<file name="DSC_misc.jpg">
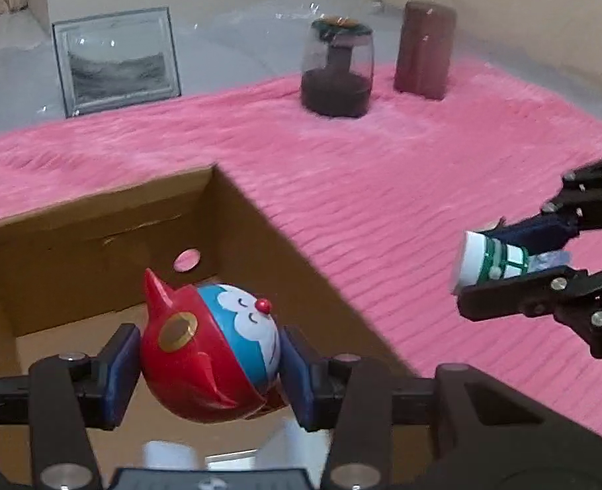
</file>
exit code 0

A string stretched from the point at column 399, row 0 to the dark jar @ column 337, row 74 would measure 43.8 inches.
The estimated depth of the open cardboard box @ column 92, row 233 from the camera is 14.5 inches.
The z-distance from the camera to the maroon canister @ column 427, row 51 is 35.1 inches.
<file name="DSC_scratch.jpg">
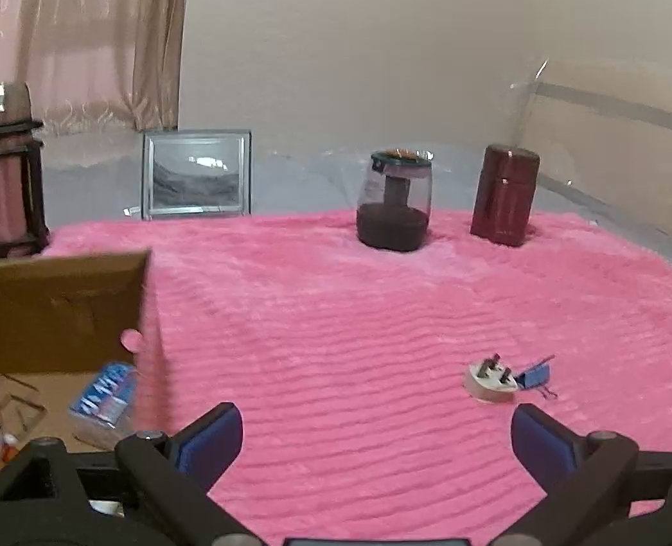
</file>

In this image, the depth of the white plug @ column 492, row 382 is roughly 17.6 inches.
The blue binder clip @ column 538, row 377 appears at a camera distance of 18.6 inches.
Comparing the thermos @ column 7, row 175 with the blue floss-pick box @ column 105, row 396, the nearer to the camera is the blue floss-pick box.
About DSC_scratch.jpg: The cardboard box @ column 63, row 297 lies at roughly 15.7 inches from the camera.
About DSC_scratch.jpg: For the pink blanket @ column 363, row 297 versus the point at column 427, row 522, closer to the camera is the point at column 427, row 522.
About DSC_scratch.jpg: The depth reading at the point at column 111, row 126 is 74.9 inches.
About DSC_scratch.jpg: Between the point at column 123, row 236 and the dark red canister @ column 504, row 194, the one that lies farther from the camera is the dark red canister @ column 504, row 194.
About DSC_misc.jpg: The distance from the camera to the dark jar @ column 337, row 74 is 31.0 inches.
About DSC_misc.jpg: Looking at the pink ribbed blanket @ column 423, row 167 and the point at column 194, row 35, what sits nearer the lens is the pink ribbed blanket @ column 423, row 167.
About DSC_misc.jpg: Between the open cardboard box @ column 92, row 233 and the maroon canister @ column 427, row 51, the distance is 30.0 inches.
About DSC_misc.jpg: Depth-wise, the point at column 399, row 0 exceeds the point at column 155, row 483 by 62.8 inches.
